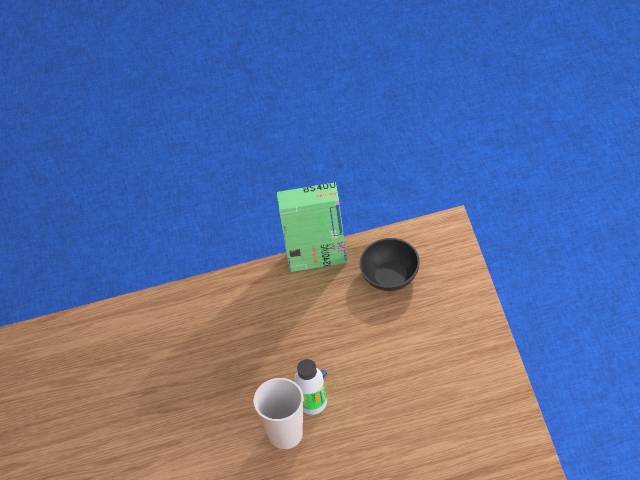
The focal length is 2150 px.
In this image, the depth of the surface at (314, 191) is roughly 11ft.
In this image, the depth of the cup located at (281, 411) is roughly 11ft.
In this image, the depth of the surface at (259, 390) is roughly 11ft.
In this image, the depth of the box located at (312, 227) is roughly 11ft.
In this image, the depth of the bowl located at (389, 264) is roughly 12ft.
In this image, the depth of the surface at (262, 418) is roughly 11ft.
